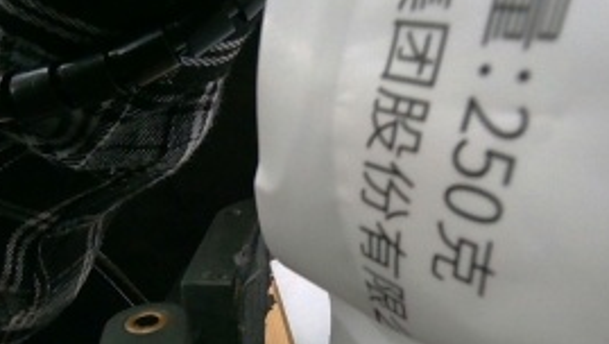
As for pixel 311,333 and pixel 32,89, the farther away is pixel 311,333.
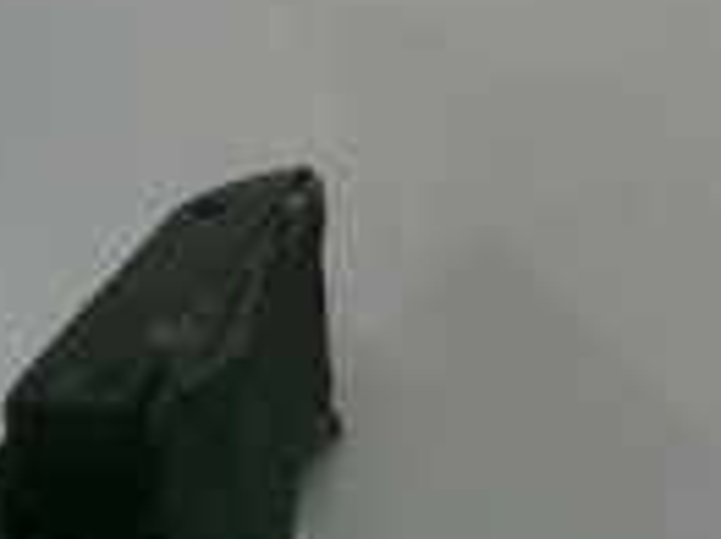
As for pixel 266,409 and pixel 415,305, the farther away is pixel 415,305.
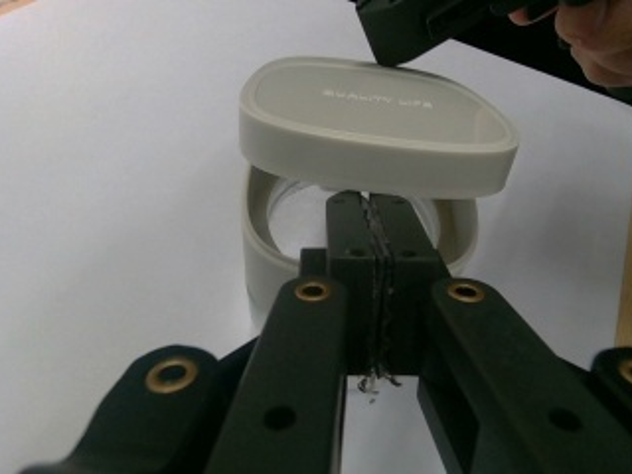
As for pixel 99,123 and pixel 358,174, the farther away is pixel 99,123.
